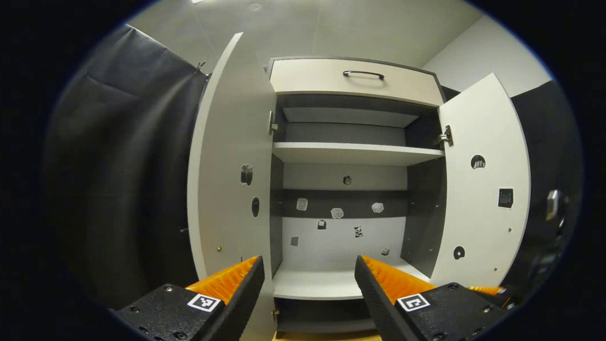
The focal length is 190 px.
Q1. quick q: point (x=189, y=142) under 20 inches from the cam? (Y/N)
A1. N.

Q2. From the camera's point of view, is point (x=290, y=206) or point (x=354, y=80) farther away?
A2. Point (x=290, y=206).

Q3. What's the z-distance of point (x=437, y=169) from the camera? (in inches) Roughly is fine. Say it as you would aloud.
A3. Fifteen inches.

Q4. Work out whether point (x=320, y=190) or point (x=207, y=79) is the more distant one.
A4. Point (x=207, y=79).

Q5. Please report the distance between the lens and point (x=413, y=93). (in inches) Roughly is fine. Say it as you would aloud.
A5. Fourteen inches.

